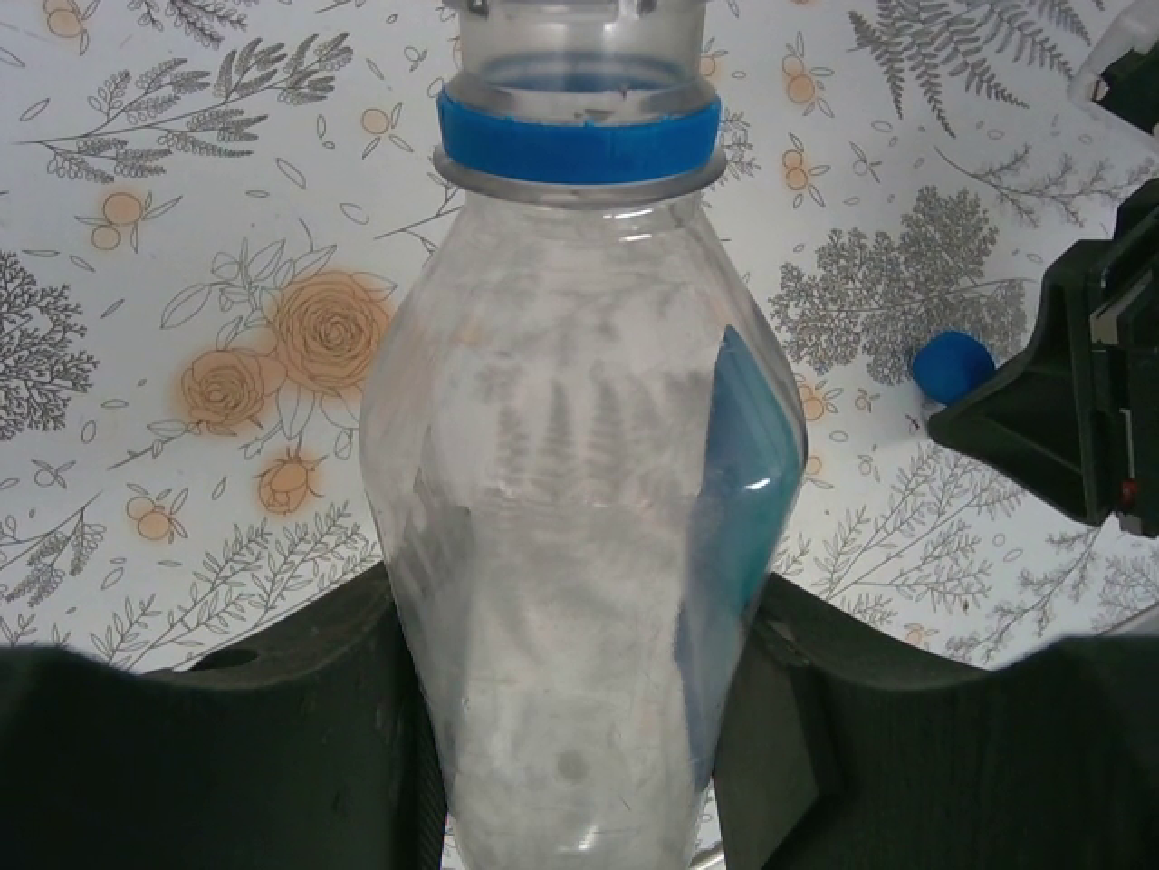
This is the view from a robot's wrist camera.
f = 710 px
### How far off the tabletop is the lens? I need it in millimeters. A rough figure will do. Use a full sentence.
The lens's height over the tabletop is 269 mm.

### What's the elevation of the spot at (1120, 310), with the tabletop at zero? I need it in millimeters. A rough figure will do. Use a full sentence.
Relative to the tabletop, the height of the spot at (1120, 310) is 114 mm.

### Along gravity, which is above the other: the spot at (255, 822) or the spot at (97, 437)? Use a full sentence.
The one that's higher is the spot at (255, 822).

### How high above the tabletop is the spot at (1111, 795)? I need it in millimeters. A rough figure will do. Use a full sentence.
The spot at (1111, 795) is 243 mm above the tabletop.

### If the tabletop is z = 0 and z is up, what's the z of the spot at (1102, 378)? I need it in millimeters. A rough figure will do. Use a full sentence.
Measured up from the tabletop, the spot at (1102, 378) is at 99 mm.

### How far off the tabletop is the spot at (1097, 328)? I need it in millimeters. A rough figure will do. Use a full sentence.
Measured up from the tabletop, the spot at (1097, 328) is at 107 mm.

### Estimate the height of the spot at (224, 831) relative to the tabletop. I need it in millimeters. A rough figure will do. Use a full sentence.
Measured up from the tabletop, the spot at (224, 831) is at 218 mm.

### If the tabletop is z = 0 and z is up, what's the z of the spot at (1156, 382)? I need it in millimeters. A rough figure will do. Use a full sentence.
Measured up from the tabletop, the spot at (1156, 382) is at 115 mm.

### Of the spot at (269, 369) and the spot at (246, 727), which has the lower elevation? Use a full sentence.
Of the spot at (269, 369) and the spot at (246, 727), the spot at (269, 369) is lower.

